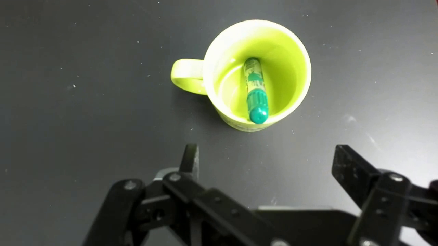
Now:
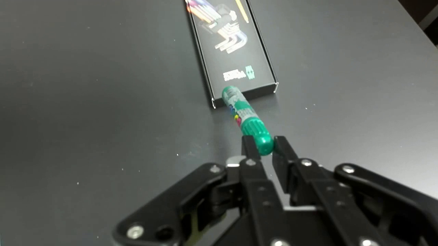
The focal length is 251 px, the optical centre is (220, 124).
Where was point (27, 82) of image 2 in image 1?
out of view
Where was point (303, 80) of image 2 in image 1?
out of view
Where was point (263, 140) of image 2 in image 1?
moved
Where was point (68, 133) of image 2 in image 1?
out of view
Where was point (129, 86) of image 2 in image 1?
out of view
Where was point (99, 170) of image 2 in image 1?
out of view
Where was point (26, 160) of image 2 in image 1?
out of view
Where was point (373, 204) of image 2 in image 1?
on the gripper
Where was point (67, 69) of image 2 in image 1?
out of view
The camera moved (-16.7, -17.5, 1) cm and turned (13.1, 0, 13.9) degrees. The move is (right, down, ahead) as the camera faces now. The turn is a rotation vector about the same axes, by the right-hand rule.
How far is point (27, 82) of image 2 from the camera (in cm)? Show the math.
In image 1: out of view, so can't triangulate
Estimated depth: about 43.4 cm
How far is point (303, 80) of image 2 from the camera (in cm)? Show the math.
In image 1: out of view, so can't triangulate
Estimated depth: about 37.9 cm
